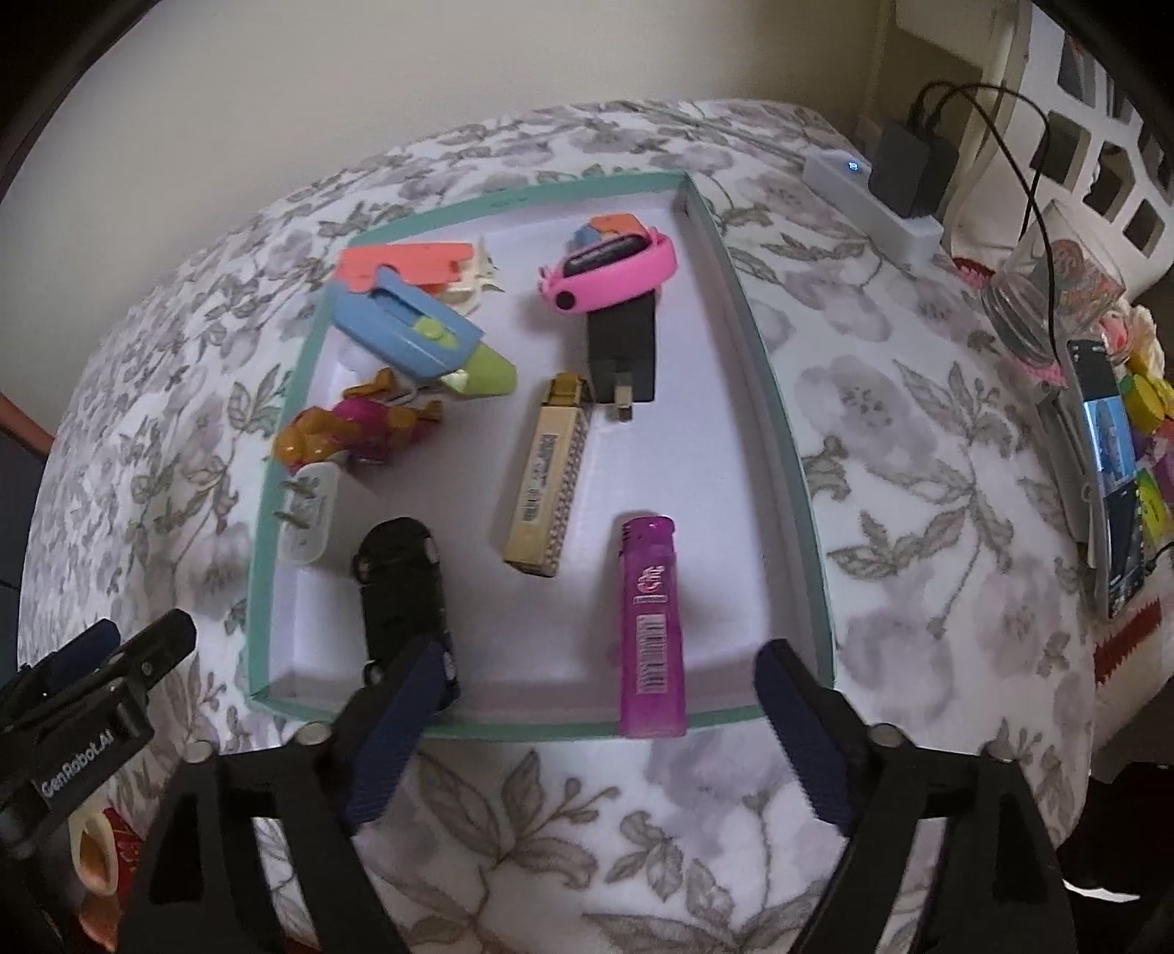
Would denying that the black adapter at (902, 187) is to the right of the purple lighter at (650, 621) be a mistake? yes
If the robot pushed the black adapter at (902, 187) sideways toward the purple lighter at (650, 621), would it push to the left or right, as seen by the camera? left
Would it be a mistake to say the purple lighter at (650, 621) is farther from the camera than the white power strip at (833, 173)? yes
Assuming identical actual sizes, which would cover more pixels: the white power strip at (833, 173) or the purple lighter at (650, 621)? the purple lighter
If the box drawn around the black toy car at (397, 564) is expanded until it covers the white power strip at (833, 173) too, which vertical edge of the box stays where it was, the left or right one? left
